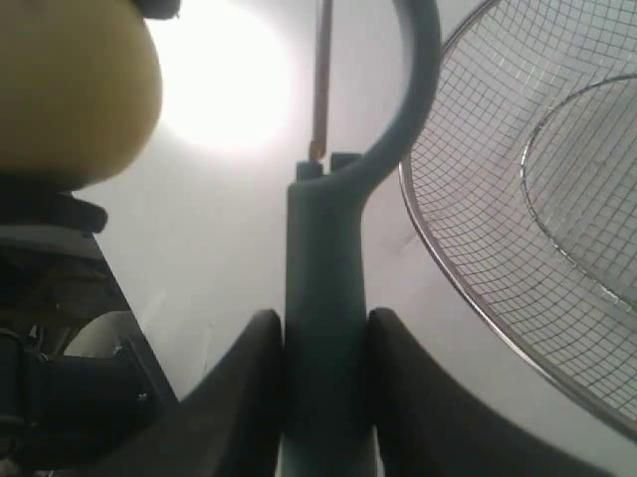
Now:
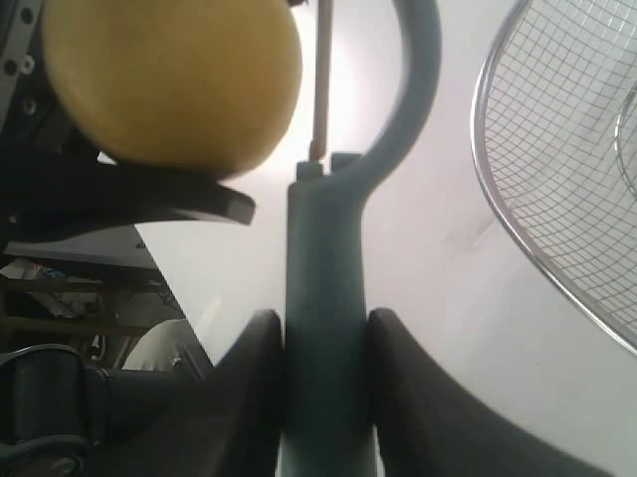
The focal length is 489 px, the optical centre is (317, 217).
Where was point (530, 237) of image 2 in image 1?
[439, 247]
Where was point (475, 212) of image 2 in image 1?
[403, 222]
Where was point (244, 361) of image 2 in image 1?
on the gripper
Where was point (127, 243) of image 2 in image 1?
[73, 233]
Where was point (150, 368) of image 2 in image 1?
[92, 355]
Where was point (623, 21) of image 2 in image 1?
[534, 65]
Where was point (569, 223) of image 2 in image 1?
[477, 236]
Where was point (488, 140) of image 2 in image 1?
[413, 160]
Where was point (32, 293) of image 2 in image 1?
out of view
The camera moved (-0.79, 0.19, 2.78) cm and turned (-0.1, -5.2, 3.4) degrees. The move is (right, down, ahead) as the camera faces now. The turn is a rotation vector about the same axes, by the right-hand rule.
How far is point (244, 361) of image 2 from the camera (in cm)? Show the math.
Same point in image 1: it moves with the camera, so can't triangulate
Estimated depth ≈ 9.2 cm
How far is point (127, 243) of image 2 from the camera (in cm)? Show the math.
Same point in image 1: (73, 233)
Lens distortion: small
Without the rotation = (73, 233) rotated by (0.1, 5.2, -3.4) degrees = (127, 244)
Parallax in y = 244 − 243 = 1 px, too small to triangulate
Estimated depth ≈ 148.0 cm
